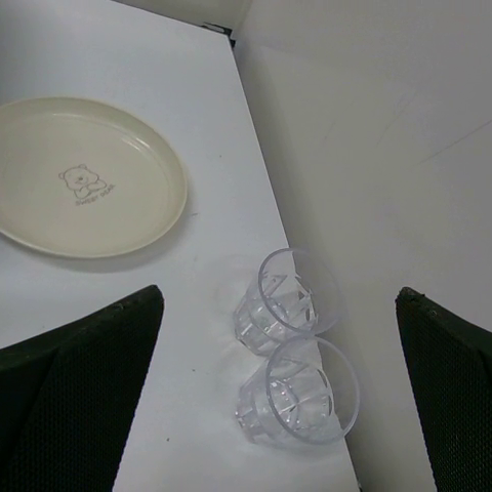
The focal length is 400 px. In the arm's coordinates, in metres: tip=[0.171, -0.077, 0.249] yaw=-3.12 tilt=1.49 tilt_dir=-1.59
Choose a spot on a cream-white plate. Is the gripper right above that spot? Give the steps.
Cream-white plate: at (72, 176)
Spot straight below the gripper: (157, 419)
Error right in the picture ≈ -0.129 m
Error up in the picture ≈ 0.217 m
Picture right, in the arm's axes = (cos(yaw), sin(yaw)) = (cos(-3.12), sin(-3.12)) = (-1.000, -0.022)
Picture up, in the arm's axes = (-sin(yaw), cos(yaw)) = (0.022, -1.000)
Move = error right · picture right + error up · picture up = -0.129 · (-1.000, -0.022) + 0.217 · (0.022, -1.000) = (0.134, -0.214) m
Target = tip + move = (0.171, -0.077) + (0.134, -0.214) = (0.305, -0.291) m
Distance to move = √(0.134² + (-0.214)²) = 0.252 m
Lined up (within 0.02 m)? 0.252 ≥ 0.02, so no
